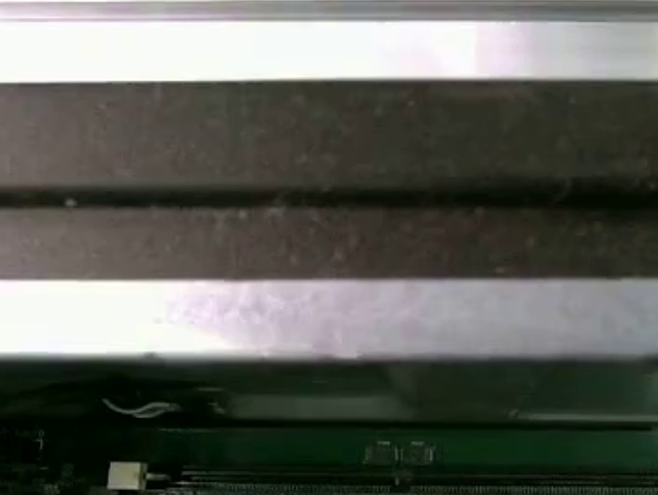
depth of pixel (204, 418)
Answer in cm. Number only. 19.2
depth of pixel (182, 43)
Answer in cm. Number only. 26.2
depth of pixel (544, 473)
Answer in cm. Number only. 17.5
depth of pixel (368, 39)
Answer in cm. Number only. 25.2
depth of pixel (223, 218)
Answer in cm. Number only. 4.8
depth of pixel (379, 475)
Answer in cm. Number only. 18.2
